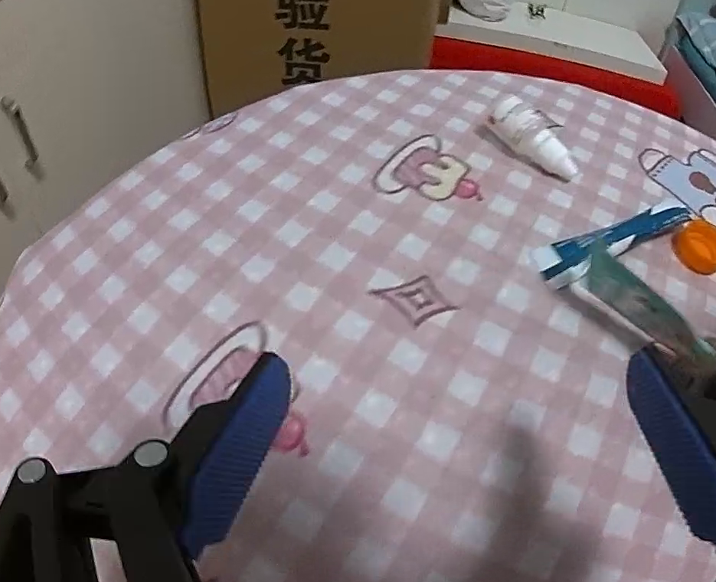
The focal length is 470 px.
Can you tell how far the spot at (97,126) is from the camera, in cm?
62 cm
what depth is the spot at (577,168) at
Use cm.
23 cm
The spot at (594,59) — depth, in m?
1.03 m
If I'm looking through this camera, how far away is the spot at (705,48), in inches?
38 in
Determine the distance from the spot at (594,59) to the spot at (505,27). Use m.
0.26 m
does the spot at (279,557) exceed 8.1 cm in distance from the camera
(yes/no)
Yes
